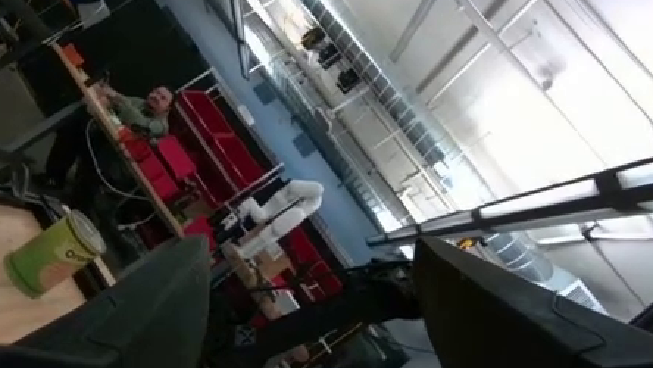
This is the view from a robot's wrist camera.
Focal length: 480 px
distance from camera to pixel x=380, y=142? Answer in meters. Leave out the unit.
4.89
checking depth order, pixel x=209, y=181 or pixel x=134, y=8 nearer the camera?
pixel x=209, y=181
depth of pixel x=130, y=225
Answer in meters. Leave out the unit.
3.33
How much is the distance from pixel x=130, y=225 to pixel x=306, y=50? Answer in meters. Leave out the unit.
2.48
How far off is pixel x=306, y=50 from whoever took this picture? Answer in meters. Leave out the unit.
4.75
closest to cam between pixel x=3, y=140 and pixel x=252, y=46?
pixel x=3, y=140
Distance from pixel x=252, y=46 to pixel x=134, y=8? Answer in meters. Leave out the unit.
1.28
